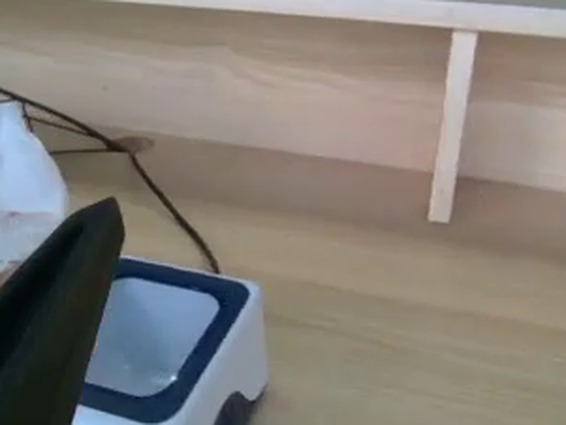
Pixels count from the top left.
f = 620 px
What's the camera's distance to the scanner at x=155, y=393? I need it in inches.
10.0 inches
What's the camera's distance to the spot at pixel x=249, y=331? I need it in inches.
11.6 inches
What's the camera's distance to the spot at pixel x=89, y=98? I need it in inches.
27.7 inches
What's the camera's distance to the spot at pixel x=190, y=395? I need it in inches.
9.9 inches
What's the camera's distance to the spot at pixel x=136, y=47? I need it in inches.
25.7 inches
What's the camera's distance to the spot at pixel x=76, y=185? I need it in inches.
22.8 inches
